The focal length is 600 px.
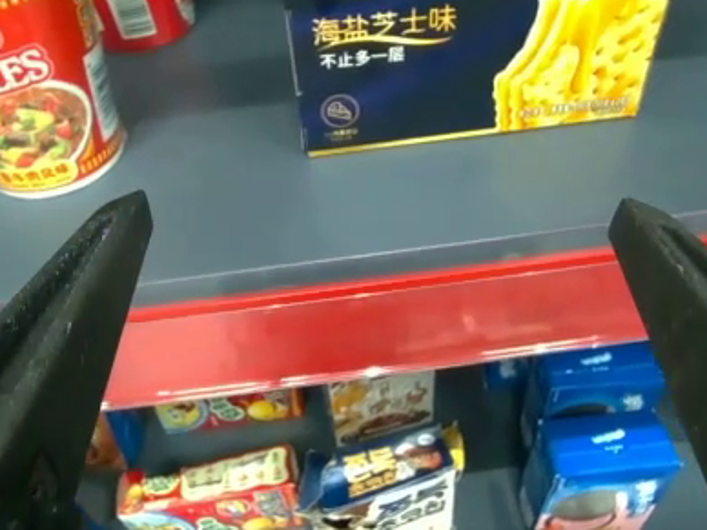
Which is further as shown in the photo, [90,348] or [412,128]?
[412,128]

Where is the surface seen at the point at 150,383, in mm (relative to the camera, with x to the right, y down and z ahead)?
(-82, 48, 238)

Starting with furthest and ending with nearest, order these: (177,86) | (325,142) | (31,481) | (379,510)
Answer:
(379,510) → (177,86) → (325,142) → (31,481)

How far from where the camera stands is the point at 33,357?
0.082 m

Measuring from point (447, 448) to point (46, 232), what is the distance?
0.329m

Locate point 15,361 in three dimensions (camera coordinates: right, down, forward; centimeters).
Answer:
(-4.9, 1.4, 8.4)

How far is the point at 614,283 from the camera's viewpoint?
23.8cm

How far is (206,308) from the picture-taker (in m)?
0.231

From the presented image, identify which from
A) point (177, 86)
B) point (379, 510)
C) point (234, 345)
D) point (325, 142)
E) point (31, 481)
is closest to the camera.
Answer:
point (31, 481)

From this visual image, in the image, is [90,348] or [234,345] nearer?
[90,348]

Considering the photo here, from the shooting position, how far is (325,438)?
639 mm

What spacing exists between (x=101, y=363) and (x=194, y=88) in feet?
0.890

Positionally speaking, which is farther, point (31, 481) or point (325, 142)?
point (325, 142)

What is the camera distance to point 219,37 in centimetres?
38.4

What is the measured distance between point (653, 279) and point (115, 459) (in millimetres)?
627

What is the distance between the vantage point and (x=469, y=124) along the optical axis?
28.3cm

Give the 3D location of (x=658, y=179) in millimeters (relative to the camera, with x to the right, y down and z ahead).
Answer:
(133, -38, 262)

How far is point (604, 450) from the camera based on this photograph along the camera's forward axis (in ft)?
1.595

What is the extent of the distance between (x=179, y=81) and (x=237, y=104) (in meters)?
0.051

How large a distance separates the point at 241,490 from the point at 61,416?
1.554 feet

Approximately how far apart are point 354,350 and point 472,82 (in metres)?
0.131

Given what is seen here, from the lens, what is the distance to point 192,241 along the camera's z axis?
0.809ft

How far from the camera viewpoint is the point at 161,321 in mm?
230
